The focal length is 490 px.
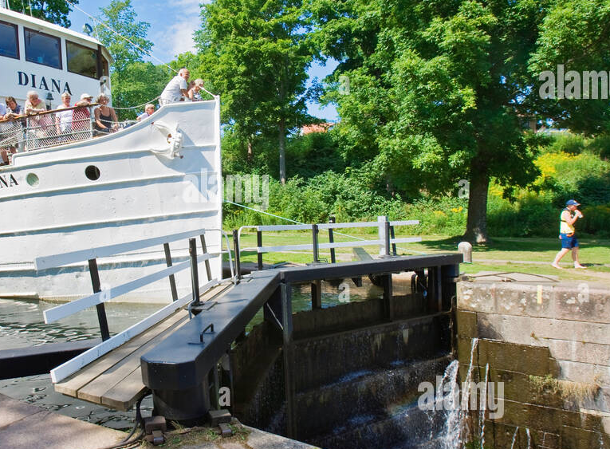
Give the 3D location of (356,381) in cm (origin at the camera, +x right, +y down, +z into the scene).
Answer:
(70, 228, 727)

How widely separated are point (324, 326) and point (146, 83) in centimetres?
3471

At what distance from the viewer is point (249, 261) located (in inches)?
505

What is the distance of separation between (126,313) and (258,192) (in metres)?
18.8

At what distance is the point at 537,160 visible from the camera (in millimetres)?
26156

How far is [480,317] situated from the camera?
8.17 m

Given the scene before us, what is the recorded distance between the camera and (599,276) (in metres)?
9.59

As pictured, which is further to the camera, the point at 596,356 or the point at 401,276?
the point at 401,276

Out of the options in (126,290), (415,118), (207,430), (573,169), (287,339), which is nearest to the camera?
(207,430)

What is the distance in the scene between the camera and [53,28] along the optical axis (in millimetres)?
12589

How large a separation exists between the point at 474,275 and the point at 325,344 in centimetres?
352

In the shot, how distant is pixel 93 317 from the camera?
916 cm

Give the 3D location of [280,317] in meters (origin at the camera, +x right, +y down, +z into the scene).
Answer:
(-0.37, 1.28, 6.68)

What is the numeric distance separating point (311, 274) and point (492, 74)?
917 centimetres

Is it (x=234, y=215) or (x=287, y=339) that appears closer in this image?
(x=287, y=339)

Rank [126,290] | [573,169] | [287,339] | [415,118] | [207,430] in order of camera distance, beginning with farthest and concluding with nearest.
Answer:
[573,169] > [415,118] > [287,339] > [126,290] > [207,430]

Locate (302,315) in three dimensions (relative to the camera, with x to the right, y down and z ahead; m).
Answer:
(-0.07, 1.37, 7.44)

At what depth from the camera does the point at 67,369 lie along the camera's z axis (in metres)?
3.22

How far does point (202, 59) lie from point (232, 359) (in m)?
28.8

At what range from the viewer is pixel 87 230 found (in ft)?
30.6

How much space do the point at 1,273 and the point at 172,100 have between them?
564 cm

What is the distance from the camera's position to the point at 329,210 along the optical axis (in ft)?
83.1

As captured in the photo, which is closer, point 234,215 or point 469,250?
point 469,250
